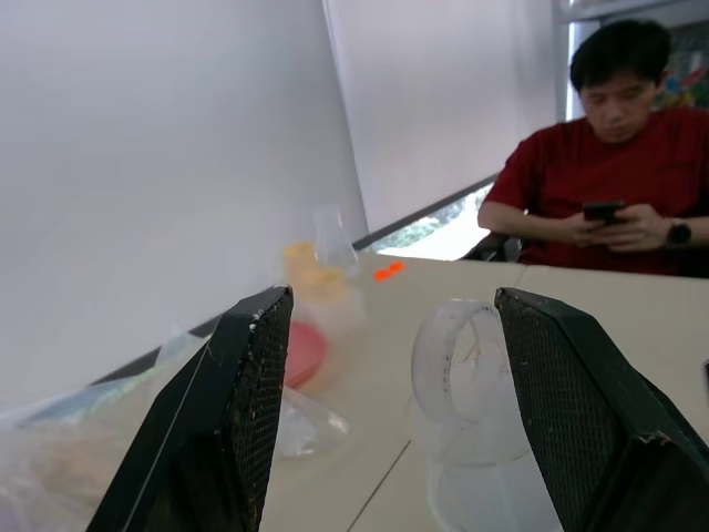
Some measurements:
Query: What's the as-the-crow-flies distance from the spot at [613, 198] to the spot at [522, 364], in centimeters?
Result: 110.4
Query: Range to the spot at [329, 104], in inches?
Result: 39.6
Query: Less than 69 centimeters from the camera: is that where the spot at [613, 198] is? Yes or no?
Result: no
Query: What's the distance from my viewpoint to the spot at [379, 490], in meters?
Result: 0.370
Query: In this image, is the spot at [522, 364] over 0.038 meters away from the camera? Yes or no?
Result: yes
